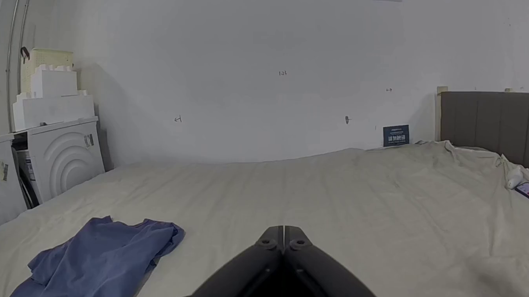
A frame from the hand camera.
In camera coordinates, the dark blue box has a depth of 1.22 m.
